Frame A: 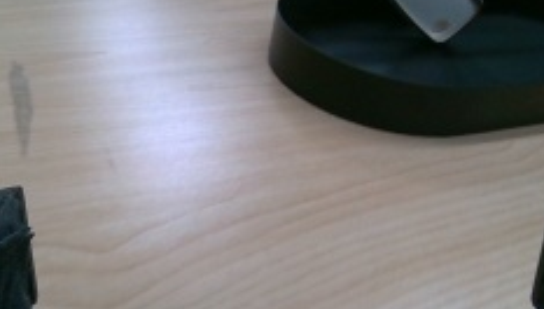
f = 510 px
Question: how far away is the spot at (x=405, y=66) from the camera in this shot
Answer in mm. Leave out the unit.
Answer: 341

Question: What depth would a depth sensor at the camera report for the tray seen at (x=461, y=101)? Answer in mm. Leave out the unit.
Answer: 267

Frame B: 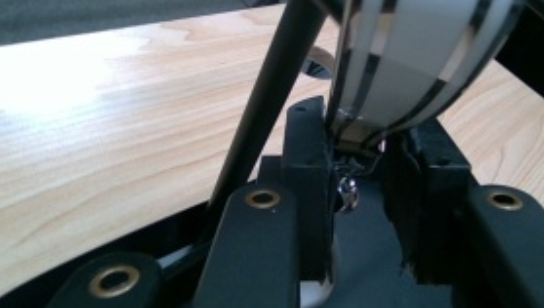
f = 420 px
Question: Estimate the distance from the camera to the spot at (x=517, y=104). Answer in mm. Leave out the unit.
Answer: 434

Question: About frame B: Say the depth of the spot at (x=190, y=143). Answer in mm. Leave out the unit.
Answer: 274

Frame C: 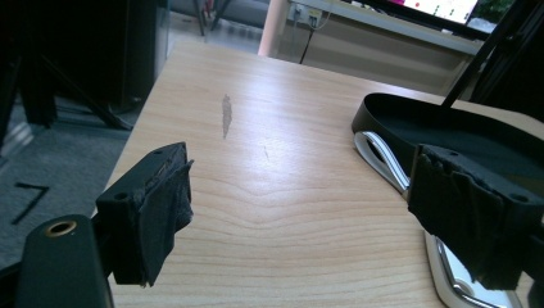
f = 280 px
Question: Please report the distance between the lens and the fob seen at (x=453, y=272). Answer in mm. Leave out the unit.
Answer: 164

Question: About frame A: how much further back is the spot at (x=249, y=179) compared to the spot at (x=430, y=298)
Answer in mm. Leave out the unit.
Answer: 41

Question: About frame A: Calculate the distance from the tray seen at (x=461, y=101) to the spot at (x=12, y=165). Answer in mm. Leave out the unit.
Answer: 215

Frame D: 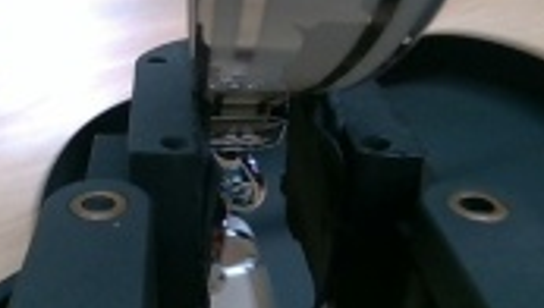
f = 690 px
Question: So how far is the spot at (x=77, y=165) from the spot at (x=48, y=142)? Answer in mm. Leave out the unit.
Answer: 41

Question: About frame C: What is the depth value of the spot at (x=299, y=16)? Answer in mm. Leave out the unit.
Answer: 1405

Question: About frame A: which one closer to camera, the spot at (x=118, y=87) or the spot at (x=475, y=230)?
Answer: spot at (x=475, y=230)

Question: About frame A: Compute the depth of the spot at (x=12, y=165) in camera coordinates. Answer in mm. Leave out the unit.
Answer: 207

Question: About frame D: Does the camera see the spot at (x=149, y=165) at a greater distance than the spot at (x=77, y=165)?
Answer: No

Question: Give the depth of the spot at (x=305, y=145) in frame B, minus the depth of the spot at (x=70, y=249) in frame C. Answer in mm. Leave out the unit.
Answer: 29

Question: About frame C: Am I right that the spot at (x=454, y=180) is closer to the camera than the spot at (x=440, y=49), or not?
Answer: Yes

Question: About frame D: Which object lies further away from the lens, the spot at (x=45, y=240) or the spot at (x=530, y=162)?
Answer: spot at (x=530, y=162)

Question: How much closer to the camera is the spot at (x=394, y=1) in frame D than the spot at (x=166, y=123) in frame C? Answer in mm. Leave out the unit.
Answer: 162

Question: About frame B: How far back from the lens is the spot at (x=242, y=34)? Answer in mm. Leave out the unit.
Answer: 369

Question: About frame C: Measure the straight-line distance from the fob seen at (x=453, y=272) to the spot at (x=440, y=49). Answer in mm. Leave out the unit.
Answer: 1781

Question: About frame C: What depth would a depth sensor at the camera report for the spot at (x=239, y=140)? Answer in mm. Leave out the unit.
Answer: 241

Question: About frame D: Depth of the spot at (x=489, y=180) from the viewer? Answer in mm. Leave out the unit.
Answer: 347

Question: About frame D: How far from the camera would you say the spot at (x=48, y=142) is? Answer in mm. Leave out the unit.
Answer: 307

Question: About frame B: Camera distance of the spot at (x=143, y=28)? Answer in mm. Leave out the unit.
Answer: 333

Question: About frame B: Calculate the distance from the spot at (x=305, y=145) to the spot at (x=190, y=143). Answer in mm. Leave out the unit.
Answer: 198

